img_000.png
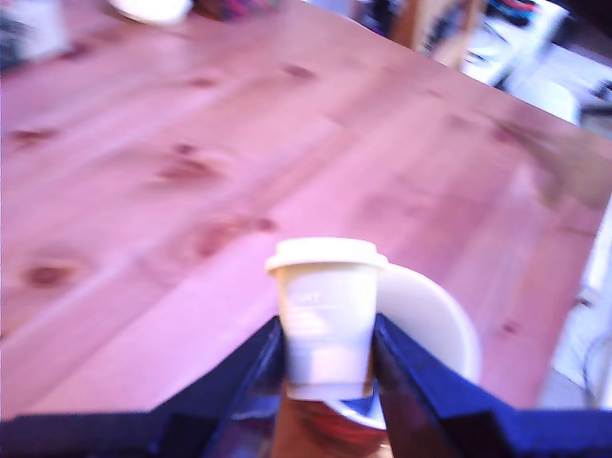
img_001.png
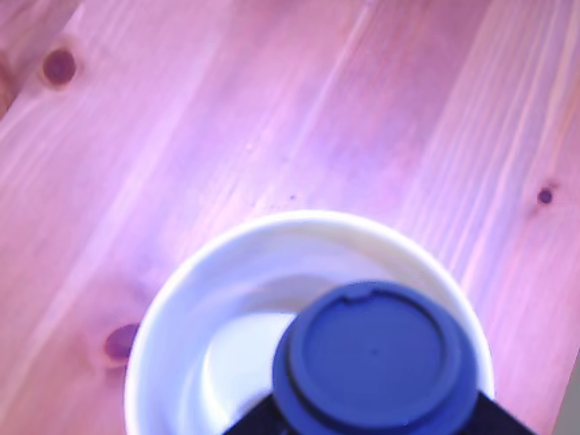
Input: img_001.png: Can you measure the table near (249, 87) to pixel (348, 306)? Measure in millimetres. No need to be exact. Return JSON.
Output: {"result_mm": 147}
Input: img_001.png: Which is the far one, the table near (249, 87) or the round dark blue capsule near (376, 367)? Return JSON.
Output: {"result": "table"}
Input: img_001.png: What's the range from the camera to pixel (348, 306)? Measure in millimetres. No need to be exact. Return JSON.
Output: {"result_mm": 107}
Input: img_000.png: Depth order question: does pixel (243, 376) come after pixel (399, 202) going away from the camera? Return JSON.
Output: {"result": false}
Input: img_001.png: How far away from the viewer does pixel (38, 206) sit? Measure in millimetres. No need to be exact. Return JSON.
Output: {"result_mm": 218}
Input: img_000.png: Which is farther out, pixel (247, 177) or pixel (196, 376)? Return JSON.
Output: {"result": "pixel (247, 177)"}
